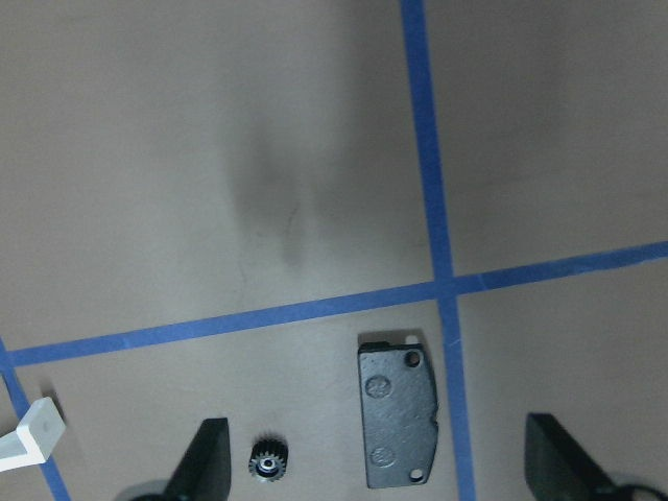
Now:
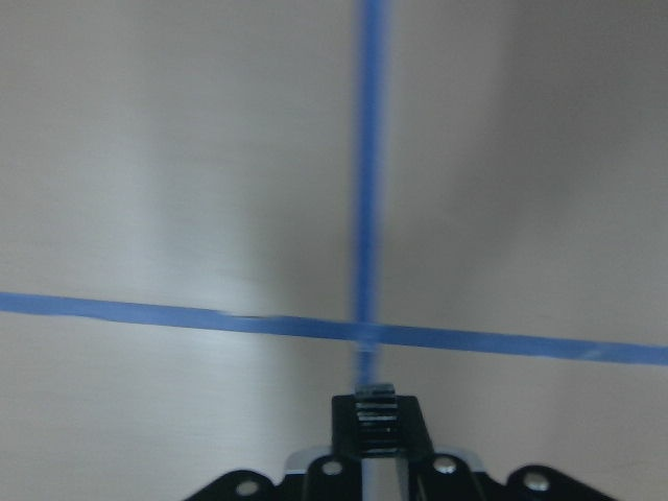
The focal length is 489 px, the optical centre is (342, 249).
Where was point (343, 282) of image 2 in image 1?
out of view
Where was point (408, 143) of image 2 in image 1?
out of view
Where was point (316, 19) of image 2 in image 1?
out of view
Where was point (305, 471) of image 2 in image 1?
on the gripper
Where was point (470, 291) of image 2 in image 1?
out of view
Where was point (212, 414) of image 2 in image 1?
out of view
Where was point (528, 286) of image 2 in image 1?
out of view
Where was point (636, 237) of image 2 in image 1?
out of view
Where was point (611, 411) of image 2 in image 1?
out of view
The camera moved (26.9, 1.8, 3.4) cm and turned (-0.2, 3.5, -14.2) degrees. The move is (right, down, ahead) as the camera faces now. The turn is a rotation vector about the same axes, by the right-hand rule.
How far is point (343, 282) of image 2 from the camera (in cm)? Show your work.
Same point in image 1: out of view, so can't triangulate
Depth: about 22.0 cm
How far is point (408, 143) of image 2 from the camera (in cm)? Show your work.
Same point in image 1: out of view, so can't triangulate
Depth: about 19.7 cm
